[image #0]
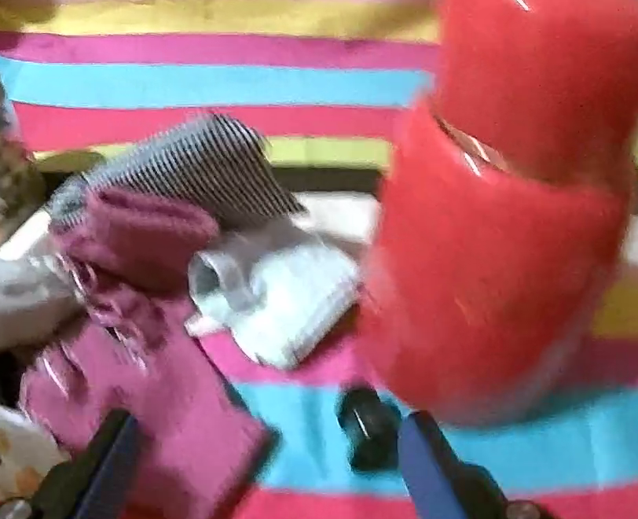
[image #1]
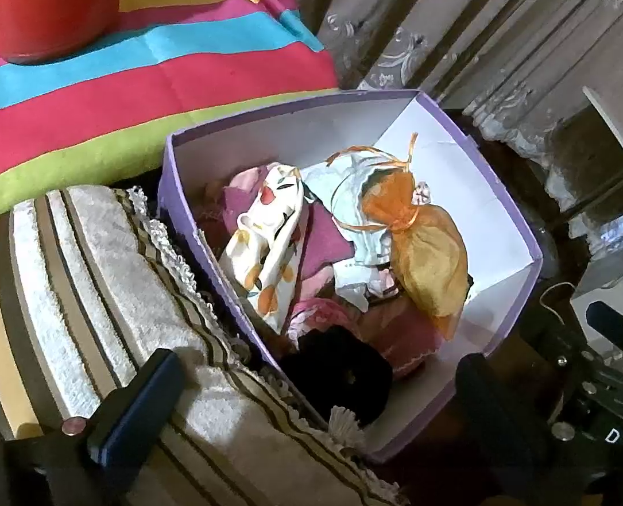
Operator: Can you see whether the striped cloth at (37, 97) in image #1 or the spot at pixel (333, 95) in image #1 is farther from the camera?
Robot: That's the spot at pixel (333, 95) in image #1.
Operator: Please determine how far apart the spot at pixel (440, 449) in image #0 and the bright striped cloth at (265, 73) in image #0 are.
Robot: The distance is about 508 millimeters.
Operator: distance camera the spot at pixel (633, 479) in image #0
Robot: Around 230 millimeters.
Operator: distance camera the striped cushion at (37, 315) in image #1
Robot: Around 97 millimeters.
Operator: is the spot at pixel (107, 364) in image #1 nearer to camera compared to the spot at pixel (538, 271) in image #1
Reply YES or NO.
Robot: YES.
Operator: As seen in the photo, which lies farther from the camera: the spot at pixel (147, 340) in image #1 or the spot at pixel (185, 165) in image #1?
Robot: I think the spot at pixel (185, 165) in image #1.
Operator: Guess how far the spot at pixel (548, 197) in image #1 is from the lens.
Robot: Close to 1584 millimeters.
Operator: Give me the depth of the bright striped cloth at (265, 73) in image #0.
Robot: The depth is 528 millimeters.
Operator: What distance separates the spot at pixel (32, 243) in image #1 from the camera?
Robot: Roughly 114 millimeters.
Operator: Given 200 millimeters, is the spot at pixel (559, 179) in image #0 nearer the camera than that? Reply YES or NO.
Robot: YES.
